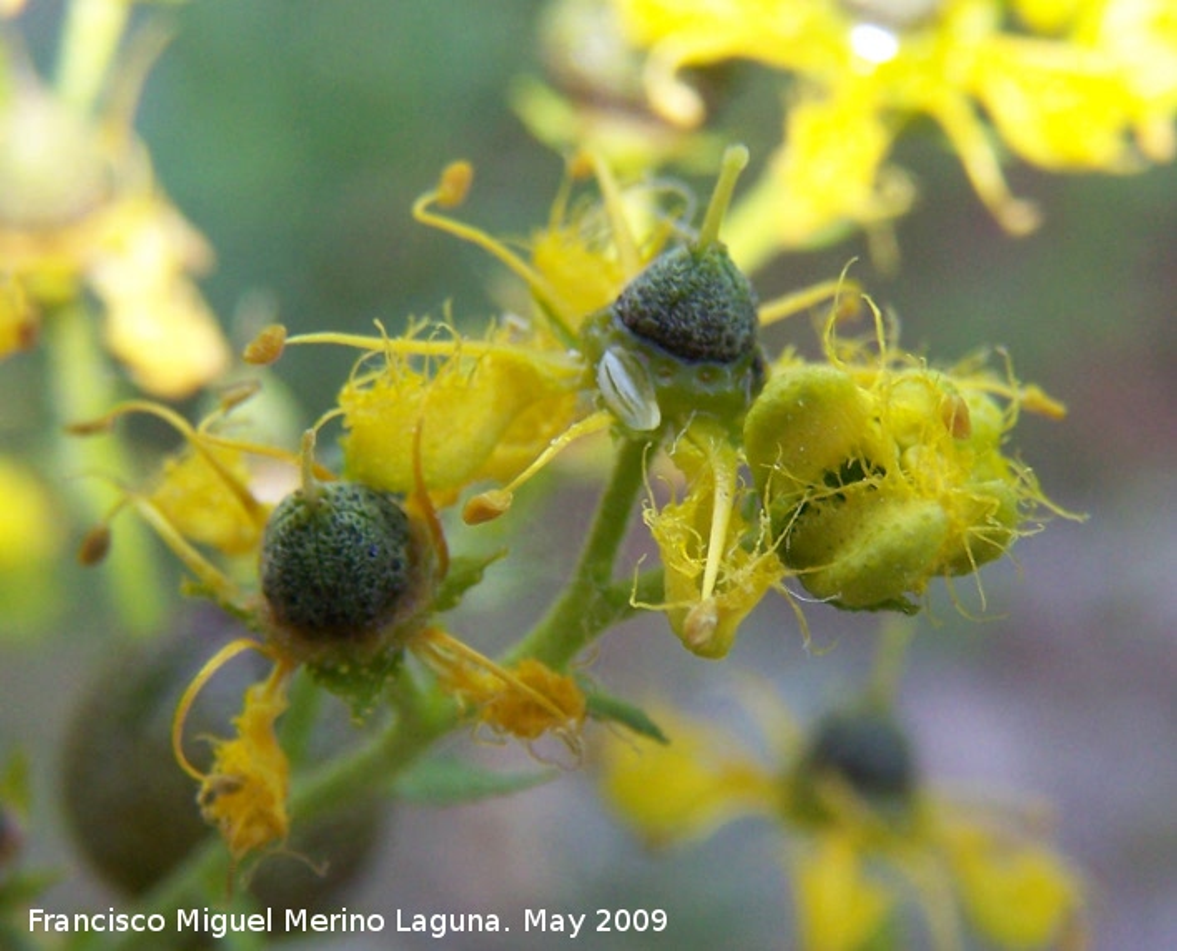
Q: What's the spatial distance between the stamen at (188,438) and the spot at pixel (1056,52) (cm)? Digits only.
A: 3.8
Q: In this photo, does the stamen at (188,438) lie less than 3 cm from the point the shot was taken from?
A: nope
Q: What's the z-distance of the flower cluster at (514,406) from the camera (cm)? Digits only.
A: 5.4
